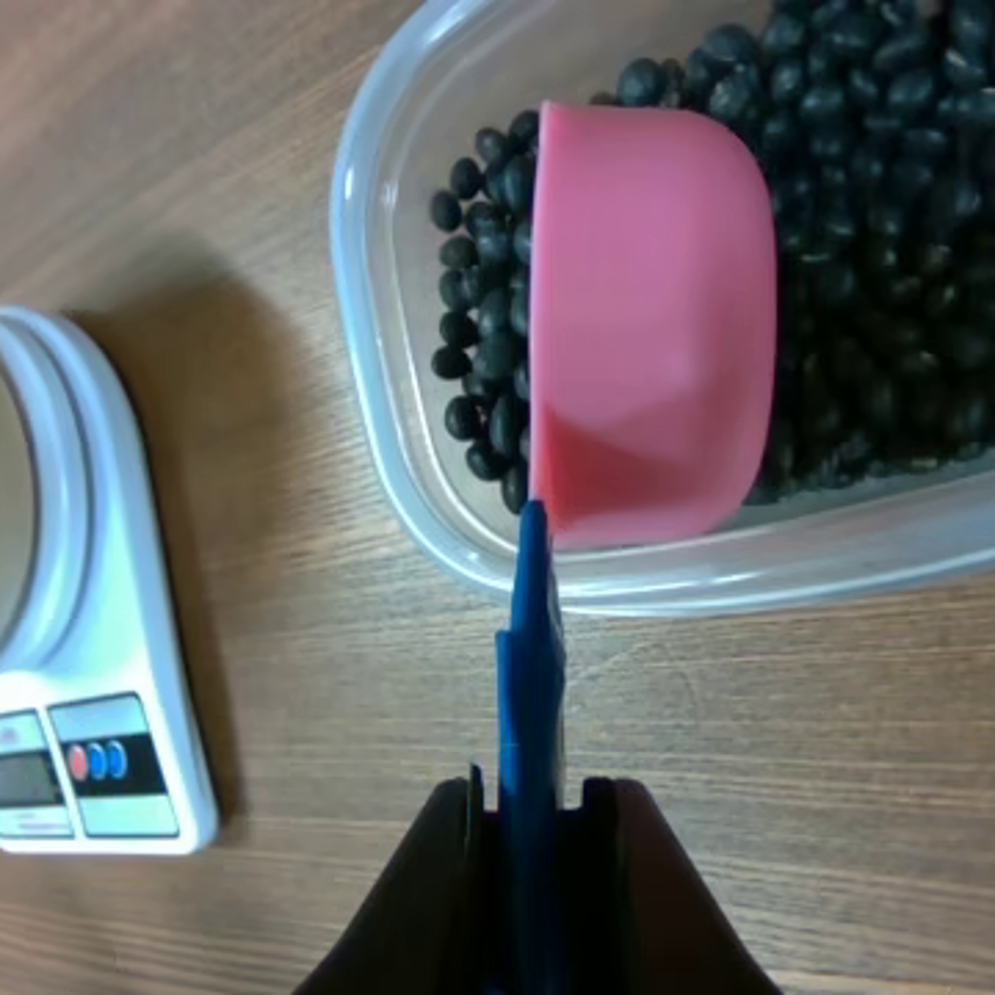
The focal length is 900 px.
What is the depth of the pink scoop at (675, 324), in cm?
13.7
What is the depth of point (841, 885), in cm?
20.6
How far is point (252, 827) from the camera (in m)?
0.320
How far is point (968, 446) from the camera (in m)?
0.153
